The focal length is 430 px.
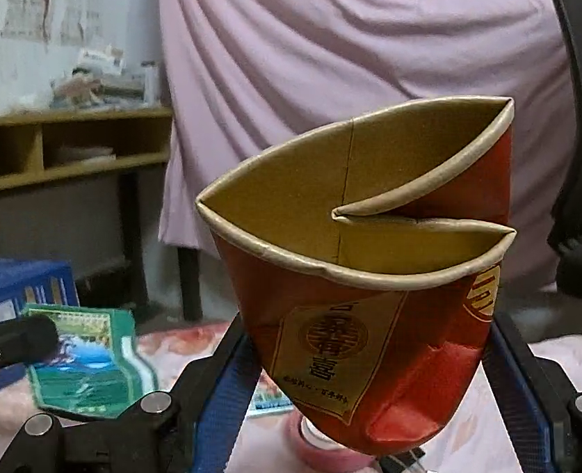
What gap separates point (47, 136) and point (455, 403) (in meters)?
1.124

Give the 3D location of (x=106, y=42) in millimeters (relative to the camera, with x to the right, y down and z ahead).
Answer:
(-679, -658, 1301)

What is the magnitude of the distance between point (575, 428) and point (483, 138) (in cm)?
5.9

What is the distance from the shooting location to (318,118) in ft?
3.390

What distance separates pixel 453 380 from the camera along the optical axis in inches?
4.01

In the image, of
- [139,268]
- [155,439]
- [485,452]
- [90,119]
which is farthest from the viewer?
[139,268]

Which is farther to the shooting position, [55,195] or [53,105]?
[55,195]

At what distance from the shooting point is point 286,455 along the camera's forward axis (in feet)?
0.736

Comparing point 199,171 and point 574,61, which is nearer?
point 574,61

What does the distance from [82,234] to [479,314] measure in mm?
1493

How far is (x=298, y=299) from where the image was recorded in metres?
0.090

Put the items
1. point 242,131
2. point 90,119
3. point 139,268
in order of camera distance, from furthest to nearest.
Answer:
point 139,268
point 242,131
point 90,119

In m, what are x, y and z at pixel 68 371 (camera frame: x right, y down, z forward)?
(-0.108, 0.064, 0.177)

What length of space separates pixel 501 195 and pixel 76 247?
150.4 cm

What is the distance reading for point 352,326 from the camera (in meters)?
0.094

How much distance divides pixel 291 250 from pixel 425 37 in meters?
0.978

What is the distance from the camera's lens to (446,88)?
0.892 metres

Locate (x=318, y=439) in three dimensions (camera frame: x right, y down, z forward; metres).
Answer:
(0.011, 0.113, 0.220)

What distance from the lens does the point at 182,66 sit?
115.4cm

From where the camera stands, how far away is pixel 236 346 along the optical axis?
0.325 feet

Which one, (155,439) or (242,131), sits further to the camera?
(242,131)

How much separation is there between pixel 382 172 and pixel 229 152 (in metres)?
1.127

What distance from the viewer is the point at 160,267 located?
4.994 ft
